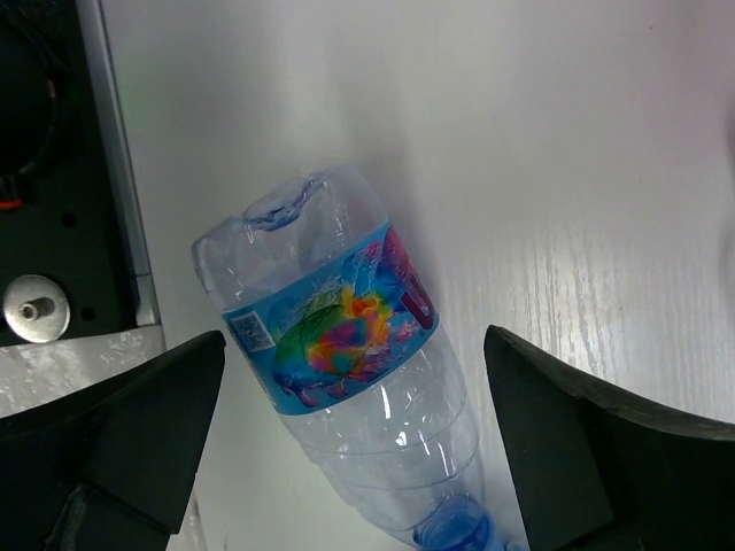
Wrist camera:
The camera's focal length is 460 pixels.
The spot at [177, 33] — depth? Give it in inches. Estimated at 7.2 in.
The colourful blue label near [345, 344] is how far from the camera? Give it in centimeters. Estimated at 12.9 cm.
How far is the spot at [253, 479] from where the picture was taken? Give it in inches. Depth: 8.1 in.
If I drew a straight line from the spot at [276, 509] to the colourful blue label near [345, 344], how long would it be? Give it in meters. Around 0.124 m, point to point.
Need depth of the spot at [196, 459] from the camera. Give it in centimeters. It's 12.5 cm away.
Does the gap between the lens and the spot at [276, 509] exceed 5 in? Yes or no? Yes.
